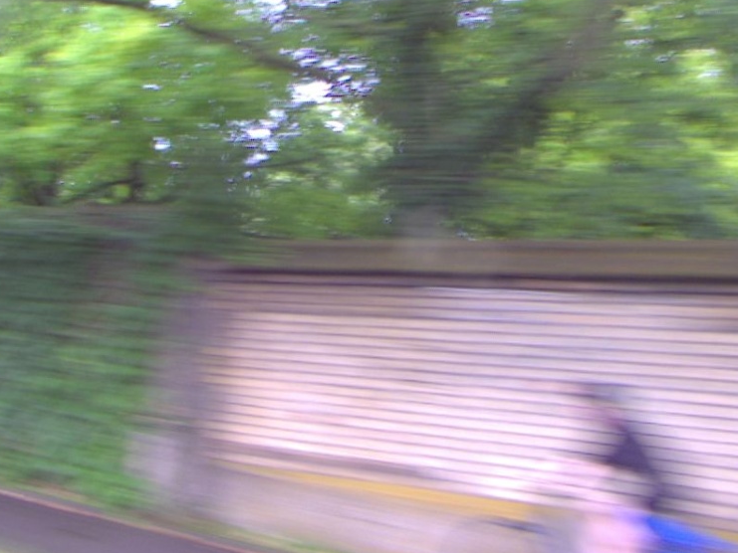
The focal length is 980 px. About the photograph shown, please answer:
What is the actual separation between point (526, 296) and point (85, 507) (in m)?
4.11

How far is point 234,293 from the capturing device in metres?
8.38

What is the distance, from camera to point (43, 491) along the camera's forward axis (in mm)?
8641

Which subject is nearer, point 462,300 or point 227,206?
point 462,300

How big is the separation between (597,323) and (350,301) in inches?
75.1

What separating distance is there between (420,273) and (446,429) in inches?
45.2

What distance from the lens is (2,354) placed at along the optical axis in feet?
30.4

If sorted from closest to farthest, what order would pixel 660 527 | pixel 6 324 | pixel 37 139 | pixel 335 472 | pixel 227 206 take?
pixel 660 527, pixel 335 472, pixel 227 206, pixel 6 324, pixel 37 139

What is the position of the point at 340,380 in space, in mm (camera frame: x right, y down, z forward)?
(-245, 800, 7846)

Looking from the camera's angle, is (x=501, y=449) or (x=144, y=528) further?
(x=144, y=528)

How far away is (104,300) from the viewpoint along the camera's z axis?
29.2 ft

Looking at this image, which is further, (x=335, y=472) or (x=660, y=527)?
(x=335, y=472)

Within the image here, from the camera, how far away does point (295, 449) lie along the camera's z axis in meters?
7.93

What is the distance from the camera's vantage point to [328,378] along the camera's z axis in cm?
791

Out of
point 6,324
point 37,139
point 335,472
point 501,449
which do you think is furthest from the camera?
point 37,139

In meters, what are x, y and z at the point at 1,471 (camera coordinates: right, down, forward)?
(-3.48, 1.76, 8.84)

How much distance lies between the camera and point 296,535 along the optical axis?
25.2 ft

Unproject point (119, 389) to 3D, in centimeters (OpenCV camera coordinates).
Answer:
(-223, 96, 851)

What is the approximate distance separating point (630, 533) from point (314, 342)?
3100 mm

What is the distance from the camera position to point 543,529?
5.94 m

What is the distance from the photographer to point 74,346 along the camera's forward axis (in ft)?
29.3

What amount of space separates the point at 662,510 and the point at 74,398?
17.8 ft

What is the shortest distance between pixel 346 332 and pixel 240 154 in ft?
6.40
